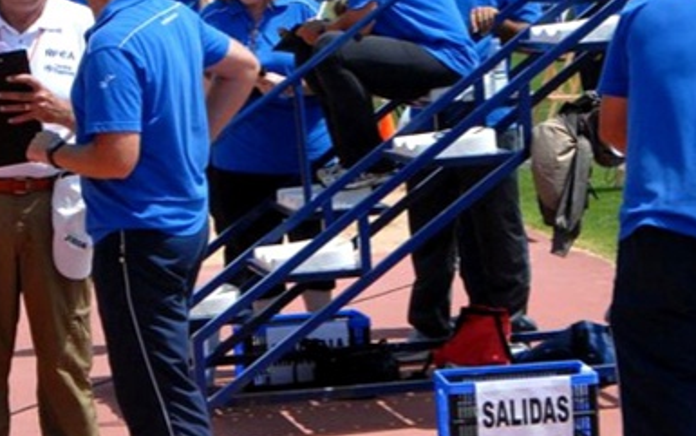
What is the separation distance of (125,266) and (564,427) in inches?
95.9

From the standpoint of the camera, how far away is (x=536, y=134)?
935 cm

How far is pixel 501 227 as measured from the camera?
33.4 ft

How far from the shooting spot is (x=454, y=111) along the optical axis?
10.3m

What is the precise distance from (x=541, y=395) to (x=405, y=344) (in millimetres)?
2046

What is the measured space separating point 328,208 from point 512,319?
1.42 meters

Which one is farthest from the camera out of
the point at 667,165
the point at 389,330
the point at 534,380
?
the point at 389,330

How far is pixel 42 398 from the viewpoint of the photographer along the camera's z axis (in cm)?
753

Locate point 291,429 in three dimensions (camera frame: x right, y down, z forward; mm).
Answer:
(-238, 898, 9185)

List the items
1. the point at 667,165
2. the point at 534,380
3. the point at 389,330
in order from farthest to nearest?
the point at 389,330 → the point at 534,380 → the point at 667,165

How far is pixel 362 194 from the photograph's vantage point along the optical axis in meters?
9.81

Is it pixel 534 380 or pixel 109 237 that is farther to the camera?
pixel 534 380

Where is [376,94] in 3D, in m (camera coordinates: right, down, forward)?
(0.13, -0.56, 9.94)

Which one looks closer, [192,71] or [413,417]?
[192,71]

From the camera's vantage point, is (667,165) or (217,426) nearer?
(667,165)

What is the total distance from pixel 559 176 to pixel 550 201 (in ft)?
0.39

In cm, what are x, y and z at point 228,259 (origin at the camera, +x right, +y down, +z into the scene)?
(-58, 20, 1060)

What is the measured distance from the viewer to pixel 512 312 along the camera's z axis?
10521mm

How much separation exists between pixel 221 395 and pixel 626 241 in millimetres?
3523

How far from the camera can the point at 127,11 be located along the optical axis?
6.70m

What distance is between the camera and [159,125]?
6.70 meters

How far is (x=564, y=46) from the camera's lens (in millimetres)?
9218

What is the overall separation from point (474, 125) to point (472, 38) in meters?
1.38
